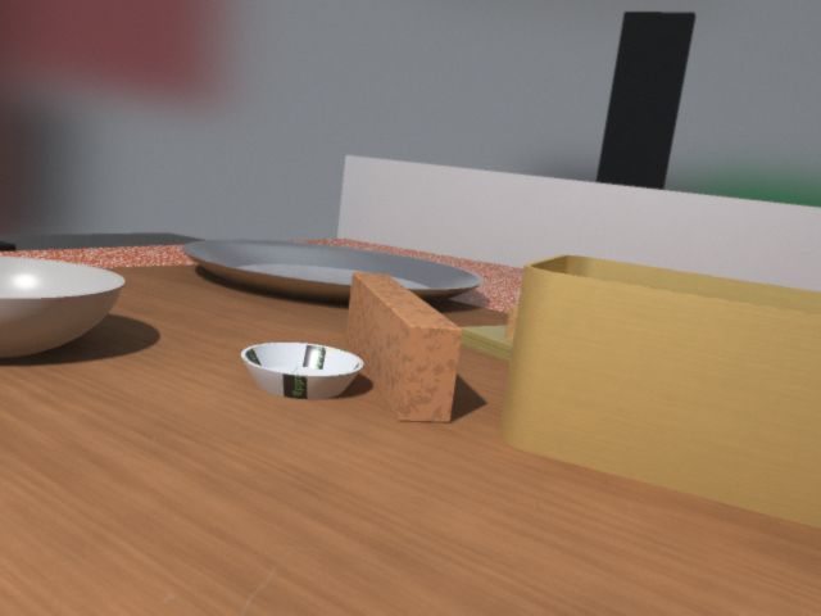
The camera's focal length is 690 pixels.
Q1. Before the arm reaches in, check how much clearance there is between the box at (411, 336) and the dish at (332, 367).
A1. 0.008 meters.

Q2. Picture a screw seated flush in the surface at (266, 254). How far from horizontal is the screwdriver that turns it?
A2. 62°.

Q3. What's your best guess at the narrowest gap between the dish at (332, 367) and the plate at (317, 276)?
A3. 0.132 meters.

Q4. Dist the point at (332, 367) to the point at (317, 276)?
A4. 0.282 meters.

